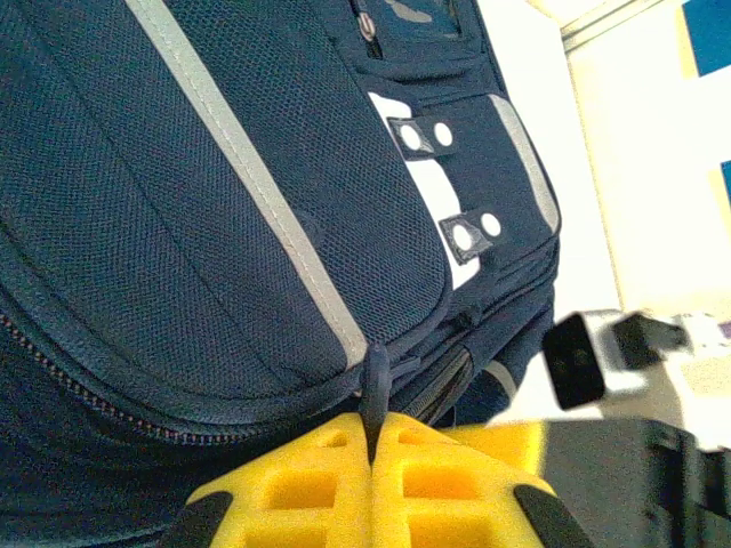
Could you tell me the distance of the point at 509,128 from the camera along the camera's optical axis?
309 mm

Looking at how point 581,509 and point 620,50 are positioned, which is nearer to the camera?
point 581,509

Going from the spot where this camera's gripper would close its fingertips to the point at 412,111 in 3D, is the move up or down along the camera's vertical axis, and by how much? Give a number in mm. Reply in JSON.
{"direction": "up", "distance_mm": 123}

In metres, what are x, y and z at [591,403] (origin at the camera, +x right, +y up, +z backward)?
(0.099, -0.057, -0.196)

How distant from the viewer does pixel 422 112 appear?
0.820ft

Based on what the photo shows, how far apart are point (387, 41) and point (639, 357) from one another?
202 mm

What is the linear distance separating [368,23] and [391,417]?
0.219 metres

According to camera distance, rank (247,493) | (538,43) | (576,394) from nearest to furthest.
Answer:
1. (247,493)
2. (576,394)
3. (538,43)

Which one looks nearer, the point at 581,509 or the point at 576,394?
the point at 581,509

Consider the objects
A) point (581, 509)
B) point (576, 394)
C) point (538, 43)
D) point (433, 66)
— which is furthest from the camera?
point (538, 43)

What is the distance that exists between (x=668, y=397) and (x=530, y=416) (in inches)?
8.57

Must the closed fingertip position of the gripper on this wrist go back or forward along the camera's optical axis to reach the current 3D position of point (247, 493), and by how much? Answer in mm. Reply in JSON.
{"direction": "back", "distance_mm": 30}

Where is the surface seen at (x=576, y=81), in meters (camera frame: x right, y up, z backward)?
(0.304, 0.278, -0.645)

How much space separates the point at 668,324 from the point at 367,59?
0.629ft

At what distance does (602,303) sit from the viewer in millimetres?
539

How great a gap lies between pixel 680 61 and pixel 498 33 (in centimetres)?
26.4

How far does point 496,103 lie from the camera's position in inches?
12.09

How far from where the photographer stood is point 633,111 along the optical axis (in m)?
0.598

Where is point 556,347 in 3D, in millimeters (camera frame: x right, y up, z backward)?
(94, -37, -220)

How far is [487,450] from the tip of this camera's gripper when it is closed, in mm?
62

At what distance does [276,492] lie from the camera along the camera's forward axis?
0.225 ft

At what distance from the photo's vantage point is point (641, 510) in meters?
0.128

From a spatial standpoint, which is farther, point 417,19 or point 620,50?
point 620,50

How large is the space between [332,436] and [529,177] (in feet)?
0.890

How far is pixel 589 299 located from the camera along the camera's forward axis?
1.685 feet

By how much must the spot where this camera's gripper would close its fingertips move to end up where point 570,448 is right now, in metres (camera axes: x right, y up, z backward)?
(0.060, -0.018, -0.041)

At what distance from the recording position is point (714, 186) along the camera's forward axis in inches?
21.34
